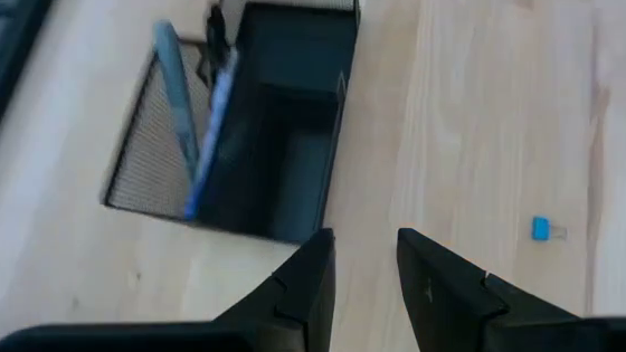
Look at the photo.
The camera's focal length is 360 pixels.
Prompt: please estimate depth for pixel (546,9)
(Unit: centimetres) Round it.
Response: 29 cm

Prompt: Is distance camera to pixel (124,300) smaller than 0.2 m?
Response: no

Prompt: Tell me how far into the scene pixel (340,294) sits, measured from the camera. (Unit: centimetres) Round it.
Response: 26 cm

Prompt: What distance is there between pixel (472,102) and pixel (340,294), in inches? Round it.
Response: 7 in

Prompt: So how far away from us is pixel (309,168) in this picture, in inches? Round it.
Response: 11 in

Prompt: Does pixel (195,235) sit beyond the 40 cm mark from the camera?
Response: no

